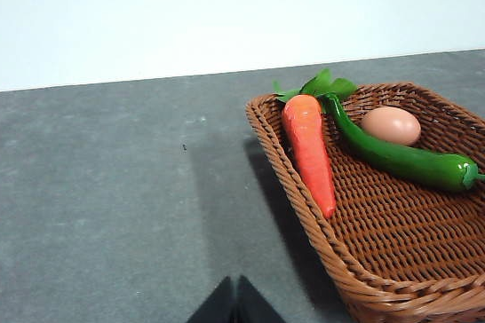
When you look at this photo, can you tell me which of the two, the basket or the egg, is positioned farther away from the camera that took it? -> the egg
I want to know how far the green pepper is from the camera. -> 371 millimeters
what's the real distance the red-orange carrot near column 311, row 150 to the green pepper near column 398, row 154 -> 82 millimeters
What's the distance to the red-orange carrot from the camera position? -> 362 millimeters
